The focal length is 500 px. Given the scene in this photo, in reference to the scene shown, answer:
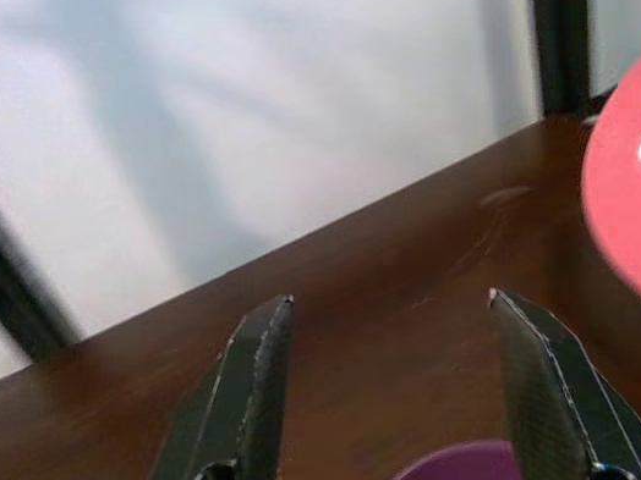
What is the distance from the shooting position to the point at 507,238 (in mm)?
390

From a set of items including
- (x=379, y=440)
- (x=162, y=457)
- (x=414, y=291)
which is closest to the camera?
(x=162, y=457)

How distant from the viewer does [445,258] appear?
0.396 meters

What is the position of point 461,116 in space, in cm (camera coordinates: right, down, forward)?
(24.7, -21.7, 85.7)

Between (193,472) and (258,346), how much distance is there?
0.024 m

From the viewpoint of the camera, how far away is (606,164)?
0.945ft

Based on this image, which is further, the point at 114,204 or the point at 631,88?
the point at 114,204

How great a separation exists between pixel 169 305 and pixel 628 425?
1.468 ft

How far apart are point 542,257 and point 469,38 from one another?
1.879 ft

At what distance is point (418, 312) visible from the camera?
0.345 meters

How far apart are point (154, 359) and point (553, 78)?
682mm

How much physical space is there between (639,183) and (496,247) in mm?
121

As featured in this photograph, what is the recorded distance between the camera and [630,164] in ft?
0.939

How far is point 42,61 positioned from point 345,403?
1.686 ft

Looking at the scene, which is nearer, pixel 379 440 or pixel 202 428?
pixel 202 428

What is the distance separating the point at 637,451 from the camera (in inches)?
2.55

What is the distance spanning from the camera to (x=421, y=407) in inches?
10.78

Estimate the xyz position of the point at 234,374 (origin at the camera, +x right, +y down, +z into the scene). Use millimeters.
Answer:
(-14, 21, 79)

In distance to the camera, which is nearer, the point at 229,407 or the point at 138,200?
the point at 229,407

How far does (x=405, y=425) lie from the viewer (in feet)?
0.877

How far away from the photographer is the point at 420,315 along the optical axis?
1.122 ft

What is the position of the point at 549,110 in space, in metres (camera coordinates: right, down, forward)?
(0.362, -0.205, 0.764)

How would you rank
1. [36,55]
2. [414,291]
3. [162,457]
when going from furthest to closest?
1. [36,55]
2. [414,291]
3. [162,457]
